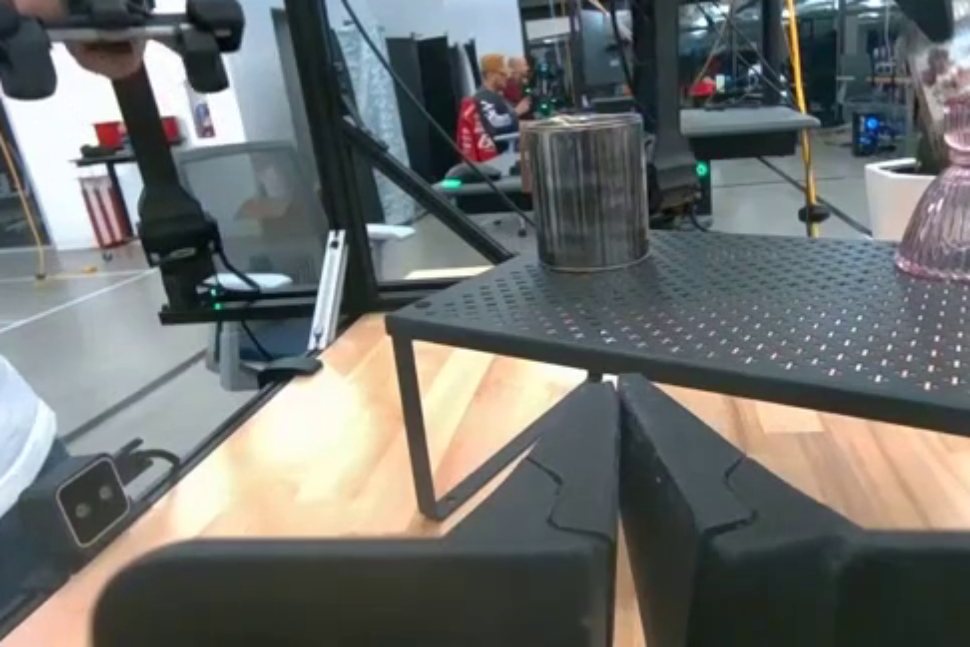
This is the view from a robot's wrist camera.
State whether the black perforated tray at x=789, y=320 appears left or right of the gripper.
Right.
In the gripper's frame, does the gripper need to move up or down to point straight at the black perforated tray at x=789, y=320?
Down.
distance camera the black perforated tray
About 11.8 in.
